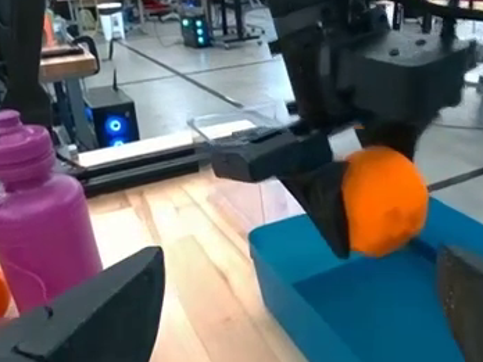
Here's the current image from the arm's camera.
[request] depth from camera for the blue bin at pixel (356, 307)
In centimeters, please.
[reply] 39.7
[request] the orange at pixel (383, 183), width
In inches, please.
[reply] 2.2
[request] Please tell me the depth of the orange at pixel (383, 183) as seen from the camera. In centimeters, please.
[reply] 29.7
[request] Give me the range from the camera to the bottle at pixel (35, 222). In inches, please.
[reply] 12.3
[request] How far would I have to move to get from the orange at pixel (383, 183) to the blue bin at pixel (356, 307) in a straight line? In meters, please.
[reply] 0.148
